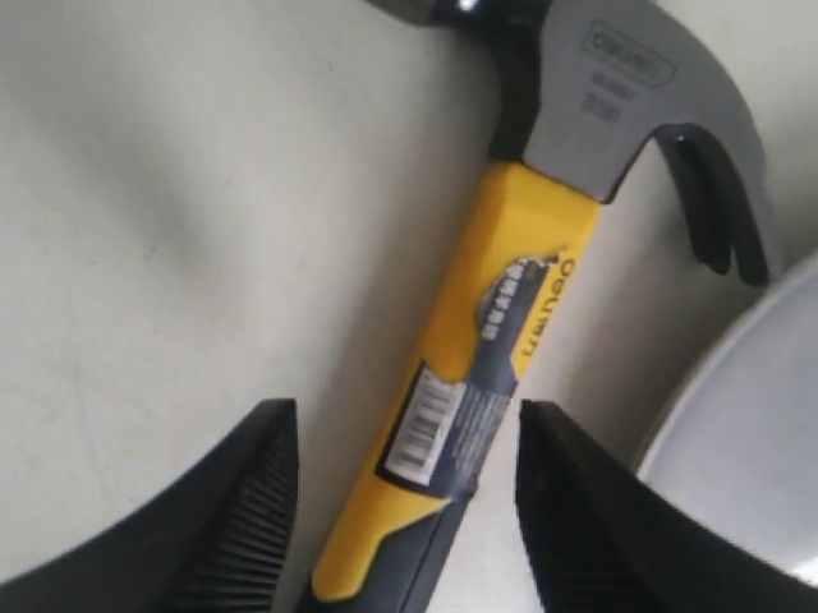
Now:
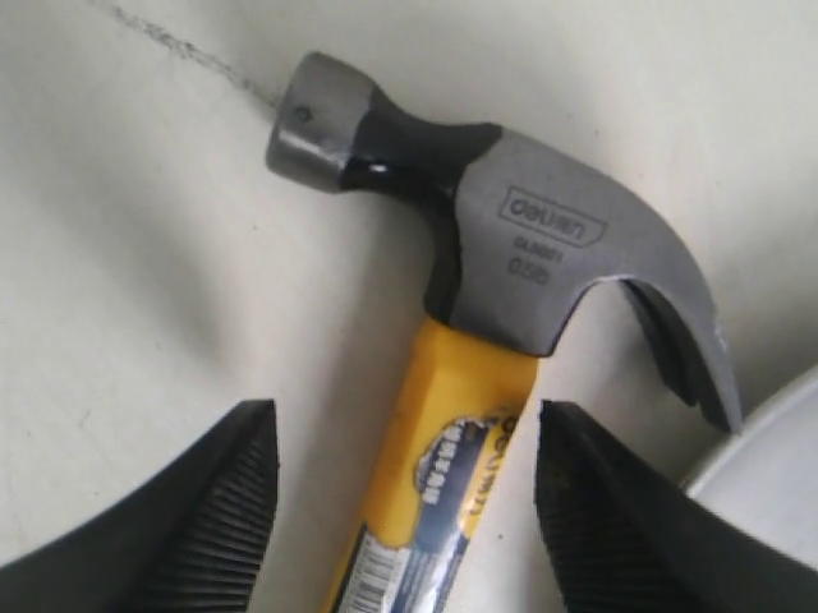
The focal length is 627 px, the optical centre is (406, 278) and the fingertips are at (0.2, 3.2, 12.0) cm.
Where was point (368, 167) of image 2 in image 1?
[456, 1]
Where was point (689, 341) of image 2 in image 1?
[738, 191]
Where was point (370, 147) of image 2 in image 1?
out of view
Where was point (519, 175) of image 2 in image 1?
[603, 9]
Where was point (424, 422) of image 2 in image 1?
[488, 261]
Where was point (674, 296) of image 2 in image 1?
[730, 145]
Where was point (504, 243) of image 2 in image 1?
[583, 77]
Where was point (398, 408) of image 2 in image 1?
[463, 246]
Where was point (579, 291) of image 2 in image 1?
[645, 135]
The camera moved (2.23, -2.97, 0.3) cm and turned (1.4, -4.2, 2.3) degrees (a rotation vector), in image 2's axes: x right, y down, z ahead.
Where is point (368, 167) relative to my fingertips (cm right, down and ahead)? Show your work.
In image 1: (456, 1)
Lens distortion: small
Without the rotation = (456, 1) rotated by (-1.4, 4.2, -2.3) degrees = (491, 14)
Shift in y = 14 − 167 = -153 px
Pixels from centre = 14 − 278 = -264 px
Depth = (focal length × move down − pixels from centre × move ahead) / shift = (627 × (-2.97) − (-264) × 0.3) / (-153) = (-1862.19 − (-79.2)) / (-153) = -1782.99 / (-153) = 11.7 cm
Right of the camera = (x − centre x) × depth / focal length = (368 − 406) × 11.7 / 627 = -0.7 cm
Down from the camera = (y − centre y) × depth / focal length = (167 − 278) × 11.7 / 627 = -2.1 cm
From the fingertips = (right, down, depth) − fingertips = (-0.7, -2.1, 11.7) − (0.2, 3.2, 12.0) = (-0.9, -5.3, -0.3) cm
If I closed now, would that point be between the fingertips? no
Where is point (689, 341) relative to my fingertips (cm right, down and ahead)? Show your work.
In image 1: (738, 191)
Lens distortion: small
Without the rotation = (738, 191) rotated by (-1.4, 4.2, -2.3) degrees = (794, 188)
Shift in y = 188 − 341 = -153 px
Pixels from centre = 188 − 278 = -90 px
Depth = (focal length × move down − pixels from centre × move ahead) / shift = (627 × (-2.97) − (-90) × 0.3) / (-153) = (-1862.19 − (-27)) / (-153) = -1835.19 / (-153) = 12.0 cm
Right of the camera = (x − centre x) × depth / focal length = (689 − 406) × 12.0 / 627 = 5.4 cm
Down from the camera = (y − centre y) × depth / focal length = (341 − 278) × 12.0 / 627 = 1.2 cm
From the fingertips = (right, down, depth) − fingertips = (5.4, 1.2, 12.0) − (0.2, 3.2, 12.0) = (5.2, -2.0, 0.0) cm
If I closed now, would that point be between the fingertips? no
